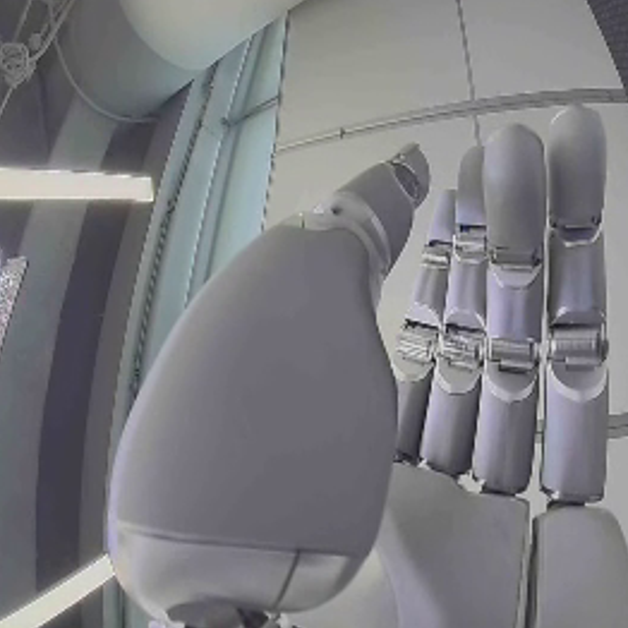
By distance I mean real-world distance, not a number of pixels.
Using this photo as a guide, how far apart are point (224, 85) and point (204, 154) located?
1.535 feet

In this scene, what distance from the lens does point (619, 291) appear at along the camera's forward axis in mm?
620

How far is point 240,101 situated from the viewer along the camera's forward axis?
2033 mm

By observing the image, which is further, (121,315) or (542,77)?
(121,315)

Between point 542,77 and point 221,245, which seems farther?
point 221,245

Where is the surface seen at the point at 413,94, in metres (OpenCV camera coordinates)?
(0.347, -0.631, 1.027)

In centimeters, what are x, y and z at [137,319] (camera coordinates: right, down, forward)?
(-86.5, 3.8, 150.0)

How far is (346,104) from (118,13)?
1.146 meters

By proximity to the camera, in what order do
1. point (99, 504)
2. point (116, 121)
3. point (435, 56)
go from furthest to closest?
point (116, 121), point (99, 504), point (435, 56)

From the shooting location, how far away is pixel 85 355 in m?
1.449

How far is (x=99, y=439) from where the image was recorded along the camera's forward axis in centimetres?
136.0

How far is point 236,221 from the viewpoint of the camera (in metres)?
1.826

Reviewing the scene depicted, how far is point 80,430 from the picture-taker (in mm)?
1384

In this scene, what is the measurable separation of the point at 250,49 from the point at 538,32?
6.518 feet

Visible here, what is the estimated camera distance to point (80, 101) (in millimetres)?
1418

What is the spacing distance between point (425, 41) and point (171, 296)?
158.7cm

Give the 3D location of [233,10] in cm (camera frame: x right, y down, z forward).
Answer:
(-39.8, -107.1, 120.1)

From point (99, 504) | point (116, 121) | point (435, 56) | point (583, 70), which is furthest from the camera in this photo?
point (116, 121)

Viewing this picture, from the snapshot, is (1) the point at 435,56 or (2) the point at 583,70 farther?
(1) the point at 435,56

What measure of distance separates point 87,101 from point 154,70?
0.456 m

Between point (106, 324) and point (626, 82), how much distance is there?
1909 millimetres

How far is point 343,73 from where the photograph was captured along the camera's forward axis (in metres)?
1.206

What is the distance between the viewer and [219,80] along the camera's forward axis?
199.0 cm
